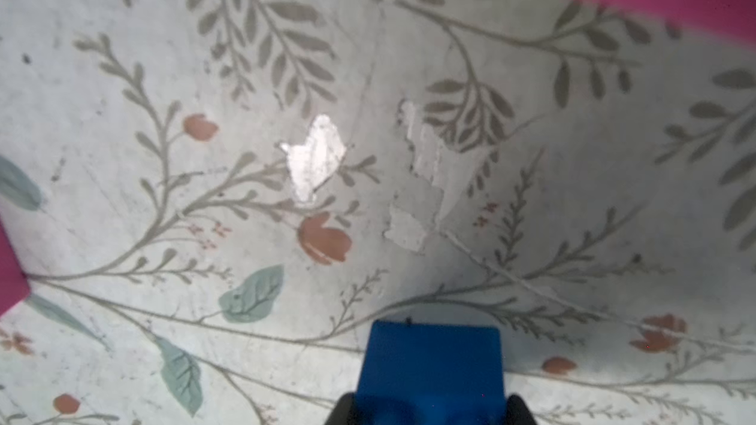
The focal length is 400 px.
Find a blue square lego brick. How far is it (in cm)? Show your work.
Pixel: (431, 387)
Edges: (357, 407), (503, 416)
Apparent span = √((503 - 357)² + (416 - 407)²) = 146 px
Actual span ≈ 3.1 cm
Distance = focal length · actual span / apparent span = 400 · 3.1 / 146 = 8.5 cm
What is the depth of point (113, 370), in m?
0.116
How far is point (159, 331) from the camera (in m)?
0.108
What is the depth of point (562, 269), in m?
0.090
